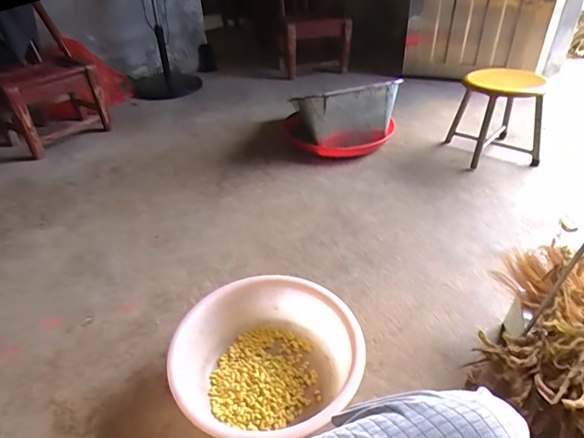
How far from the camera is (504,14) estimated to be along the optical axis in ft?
6.536

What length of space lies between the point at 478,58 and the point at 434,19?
1.004ft

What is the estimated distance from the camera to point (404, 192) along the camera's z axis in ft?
4.501

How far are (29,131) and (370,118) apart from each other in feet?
4.847

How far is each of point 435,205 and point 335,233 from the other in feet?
1.137

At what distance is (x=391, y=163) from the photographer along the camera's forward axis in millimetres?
1527

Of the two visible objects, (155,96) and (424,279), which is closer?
(424,279)

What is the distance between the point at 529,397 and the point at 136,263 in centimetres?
97.6

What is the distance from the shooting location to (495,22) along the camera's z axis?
6.627 feet

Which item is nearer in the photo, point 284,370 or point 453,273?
point 284,370

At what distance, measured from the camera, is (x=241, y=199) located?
1.384 meters

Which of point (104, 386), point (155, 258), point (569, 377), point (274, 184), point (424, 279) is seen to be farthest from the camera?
point (274, 184)

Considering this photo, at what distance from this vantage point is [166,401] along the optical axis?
2.729 ft

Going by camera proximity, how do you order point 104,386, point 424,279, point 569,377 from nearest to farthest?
point 569,377 → point 104,386 → point 424,279

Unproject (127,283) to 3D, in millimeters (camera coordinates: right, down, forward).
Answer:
(-445, 174, 1133)

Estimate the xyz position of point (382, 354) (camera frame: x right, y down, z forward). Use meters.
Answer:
(0.196, 0.293, 0.906)

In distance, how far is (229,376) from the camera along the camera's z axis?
34.37 inches

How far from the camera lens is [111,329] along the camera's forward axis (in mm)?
980

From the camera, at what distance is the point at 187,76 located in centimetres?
224.9

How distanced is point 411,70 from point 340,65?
37.0cm

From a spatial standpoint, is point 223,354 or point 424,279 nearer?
point 223,354

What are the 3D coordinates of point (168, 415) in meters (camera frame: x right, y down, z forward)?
(-0.242, 0.385, 0.819)

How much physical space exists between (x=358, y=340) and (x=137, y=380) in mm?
468
